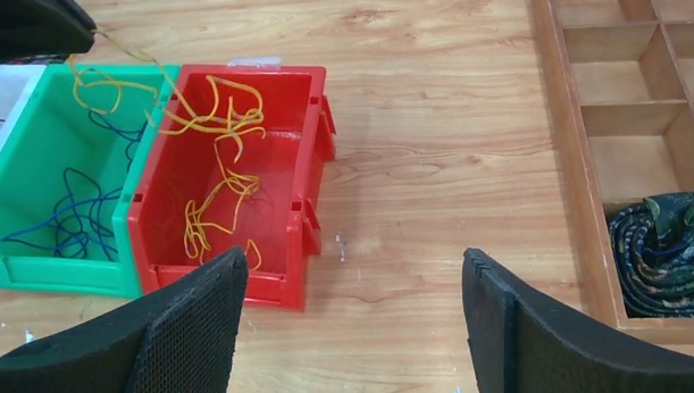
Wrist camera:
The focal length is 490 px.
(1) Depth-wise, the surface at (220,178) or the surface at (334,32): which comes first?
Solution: the surface at (220,178)
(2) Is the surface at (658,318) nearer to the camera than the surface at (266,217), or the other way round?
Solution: the surface at (658,318)
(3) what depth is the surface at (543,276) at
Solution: 0.357 metres
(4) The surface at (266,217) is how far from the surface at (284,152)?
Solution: 0.065 metres
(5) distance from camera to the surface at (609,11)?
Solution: 0.465 metres
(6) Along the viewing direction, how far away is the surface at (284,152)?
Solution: 0.439 metres
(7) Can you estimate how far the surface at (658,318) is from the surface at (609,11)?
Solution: 0.320 metres
